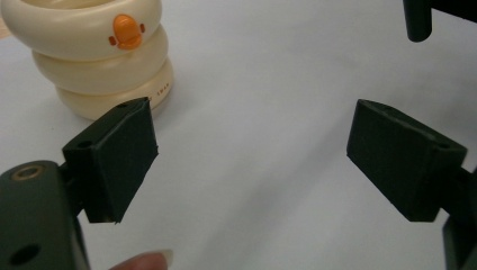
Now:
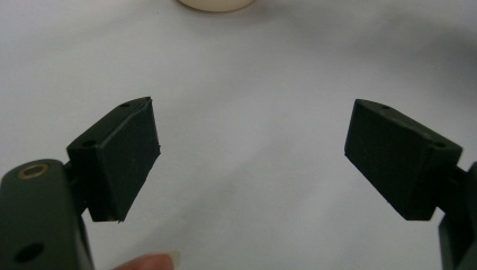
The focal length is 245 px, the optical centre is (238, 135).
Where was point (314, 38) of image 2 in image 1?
[226, 142]
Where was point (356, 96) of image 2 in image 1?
[267, 215]
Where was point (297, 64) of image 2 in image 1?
[205, 181]
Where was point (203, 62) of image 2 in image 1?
hidden
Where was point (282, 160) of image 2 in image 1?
out of view
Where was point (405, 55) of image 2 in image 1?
[320, 150]
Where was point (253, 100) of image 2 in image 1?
[151, 242]
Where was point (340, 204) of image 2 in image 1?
out of view
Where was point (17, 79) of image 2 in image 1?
out of view
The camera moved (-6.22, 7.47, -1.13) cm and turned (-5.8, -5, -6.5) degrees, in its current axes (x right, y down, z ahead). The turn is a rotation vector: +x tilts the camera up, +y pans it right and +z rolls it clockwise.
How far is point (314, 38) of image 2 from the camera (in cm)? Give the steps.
Same point in image 1: (226, 142)
Lens distortion: small
Corrected for the turn = (226, 142) rotated by (5.8, 5, 6.5) degrees = (248, 117)
Disparity in y = 117 − 38 = 79 px
Pixels from centre = 117 − 135 = -18 px
Depth = (focal length × move down − pixels from centre × move ahead) / disparity = (245 × 7.47 − (-18) × (-1.13)) / 79 = (1830.15 − 20.34) / 79 = 1809.81 / 79 = 22.9 cm
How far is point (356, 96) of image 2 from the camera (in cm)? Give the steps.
Same point in image 1: (267, 215)
Lens distortion: small
Corrected for the turn = (267, 215) rotated by (5.8, 5, 6.5) degrees = (280, 193)
Disparity in y = 193 − 96 = 97 px
Pixels from centre = 193 − 135 = 58 px
Depth = (focal length × move down − pixels from centre × move ahead) / disparity = (245 × 7.47 − 58 × (-1.13)) / 97 = (1830.15 − (-65.54)) / 97 = 1895.69 / 97 = 19.5 cm
